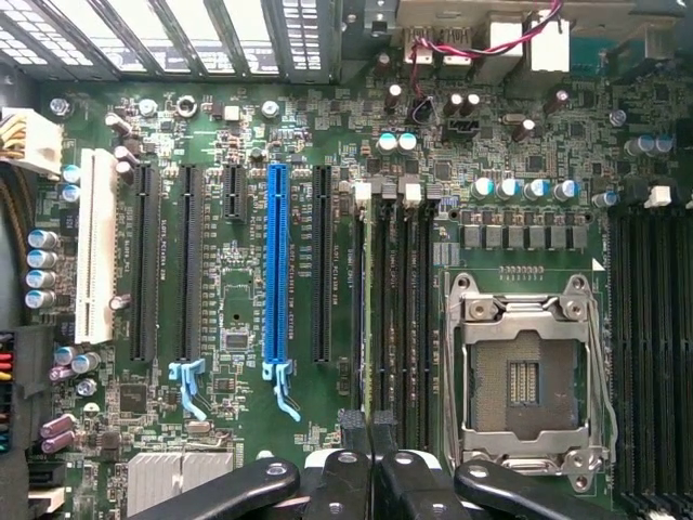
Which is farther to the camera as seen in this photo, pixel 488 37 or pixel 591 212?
pixel 591 212

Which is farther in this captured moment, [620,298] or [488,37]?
[620,298]

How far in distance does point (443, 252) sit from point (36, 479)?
0.21m

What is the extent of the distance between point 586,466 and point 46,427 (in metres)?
0.24

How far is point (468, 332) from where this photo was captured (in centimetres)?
19.6

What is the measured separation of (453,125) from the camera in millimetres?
202

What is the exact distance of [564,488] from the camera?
199 millimetres

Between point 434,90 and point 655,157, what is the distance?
0.12m

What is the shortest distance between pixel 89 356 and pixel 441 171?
184mm

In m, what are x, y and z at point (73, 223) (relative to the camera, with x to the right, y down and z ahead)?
(-0.128, -0.019, 0.198)

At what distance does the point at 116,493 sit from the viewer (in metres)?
0.19

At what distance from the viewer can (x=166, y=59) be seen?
18.9 centimetres

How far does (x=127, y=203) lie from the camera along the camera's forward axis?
200mm

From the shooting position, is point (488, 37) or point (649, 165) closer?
point (488, 37)

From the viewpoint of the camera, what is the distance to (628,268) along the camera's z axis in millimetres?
205

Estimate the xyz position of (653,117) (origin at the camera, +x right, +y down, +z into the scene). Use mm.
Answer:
(154, -74, 211)

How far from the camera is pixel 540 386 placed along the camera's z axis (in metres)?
0.20

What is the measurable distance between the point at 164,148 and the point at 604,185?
8.45 inches

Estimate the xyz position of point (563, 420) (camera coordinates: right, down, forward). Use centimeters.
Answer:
(10.3, 7.3, 19.9)

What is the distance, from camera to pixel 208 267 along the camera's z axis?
200 mm

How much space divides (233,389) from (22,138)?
140 millimetres
